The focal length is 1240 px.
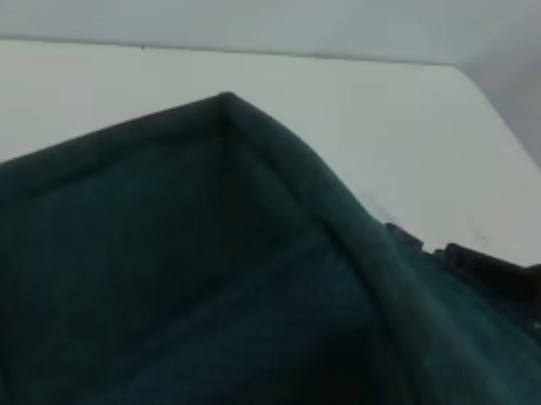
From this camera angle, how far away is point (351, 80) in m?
0.787

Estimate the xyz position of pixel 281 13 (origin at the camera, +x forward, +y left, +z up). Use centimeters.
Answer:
(69.0, -0.6, 10.6)

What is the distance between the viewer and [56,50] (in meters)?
0.585

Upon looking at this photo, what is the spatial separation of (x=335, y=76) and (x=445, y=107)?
121mm

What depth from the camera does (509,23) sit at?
2.938 ft

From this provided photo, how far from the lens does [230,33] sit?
68.0cm

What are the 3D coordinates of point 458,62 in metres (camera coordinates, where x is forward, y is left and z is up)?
(0.910, -0.136, 0.102)

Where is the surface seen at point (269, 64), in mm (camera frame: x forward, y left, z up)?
(726, 0, 81)

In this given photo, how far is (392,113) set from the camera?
0.799 metres

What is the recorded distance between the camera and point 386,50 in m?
0.821

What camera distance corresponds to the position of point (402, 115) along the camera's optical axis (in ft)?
2.647

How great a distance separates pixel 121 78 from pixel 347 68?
0.225 m

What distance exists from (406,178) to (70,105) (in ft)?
0.844

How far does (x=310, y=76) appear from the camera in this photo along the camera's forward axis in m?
0.753

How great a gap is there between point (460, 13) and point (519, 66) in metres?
0.178

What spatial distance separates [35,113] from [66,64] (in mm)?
49

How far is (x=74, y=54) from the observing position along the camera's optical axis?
1.947 feet
